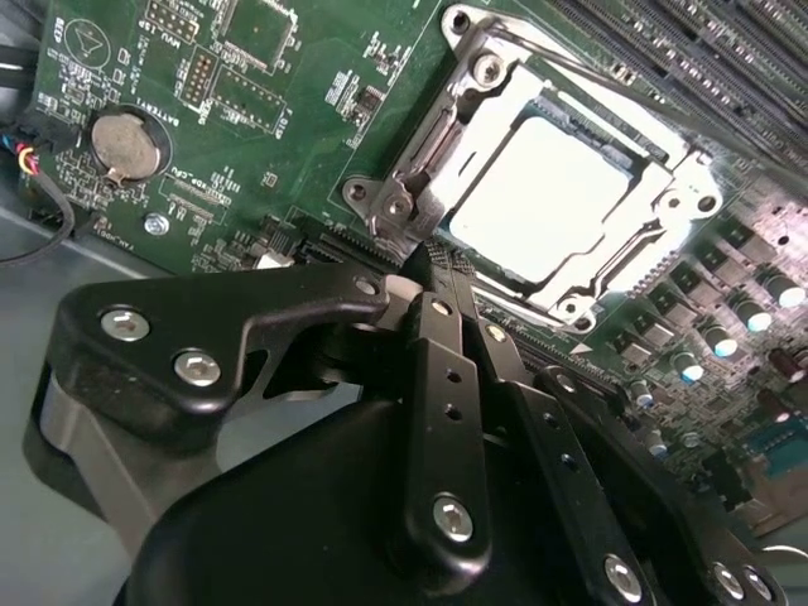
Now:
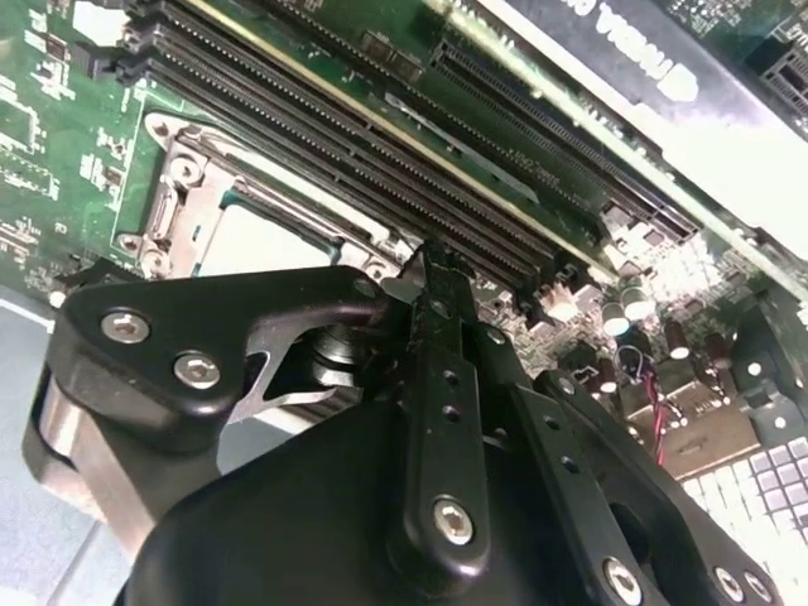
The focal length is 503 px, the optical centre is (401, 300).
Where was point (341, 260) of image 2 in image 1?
[640, 185]
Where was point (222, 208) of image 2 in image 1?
[514, 126]
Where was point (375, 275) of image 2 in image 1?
[671, 207]
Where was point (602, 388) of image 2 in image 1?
out of view
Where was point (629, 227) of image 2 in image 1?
out of view
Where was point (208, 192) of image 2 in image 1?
[505, 103]
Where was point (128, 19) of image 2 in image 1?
out of view
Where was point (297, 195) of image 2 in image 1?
[602, 106]
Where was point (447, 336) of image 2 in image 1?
on the gripper
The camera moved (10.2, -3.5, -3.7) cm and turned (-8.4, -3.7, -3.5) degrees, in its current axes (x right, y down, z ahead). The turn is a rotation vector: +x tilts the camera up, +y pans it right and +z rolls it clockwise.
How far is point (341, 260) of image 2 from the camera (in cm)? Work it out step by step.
Match in image 1: (640, 185)
Lens distortion: small
With the camera's turn undone = (640, 185) rotated by (8.4, 3.7, 3.5) degrees = (703, 116)
Shift in x = 703 - 341 = 362 px
Pixels from centre = 703 - 401 = 302 px
Depth = (focal length * move right - pixels from centre * move ahead) / shift = (503 * 10.2 - 302 * (-3.7)) / 362 = (5130.6 - (-1117.4)) / 362 = 6248 / 362 = 17.3 cm
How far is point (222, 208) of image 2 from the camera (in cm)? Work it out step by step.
Match in image 1: (514, 126)
Lens distortion: small
With the camera's turn undone = (514, 126) rotated by (8.4, 3.7, 3.5) degrees = (571, 43)
Shift in x = 571 - 222 = 349 px
Pixels from centre = 571 - 401 = 170 px
Depth = (focal length * move right - pixels from centre * move ahead) / shift = (503 * 10.2 - 170 * (-3.7)) / 349 = (5130.6 - (-629)) / 349 = 5759.6 / 349 = 16.5 cm
